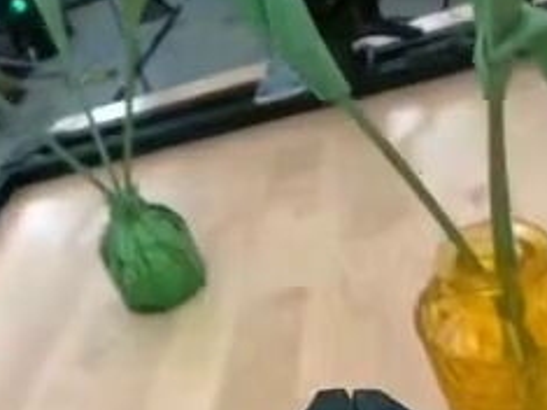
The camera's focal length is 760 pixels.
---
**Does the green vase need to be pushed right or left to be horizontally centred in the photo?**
right

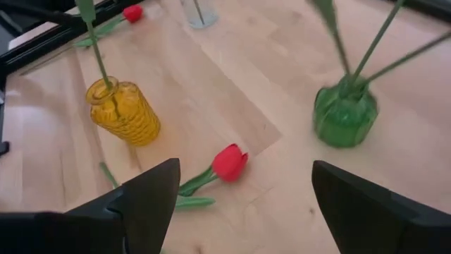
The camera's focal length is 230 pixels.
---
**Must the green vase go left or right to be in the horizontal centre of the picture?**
left

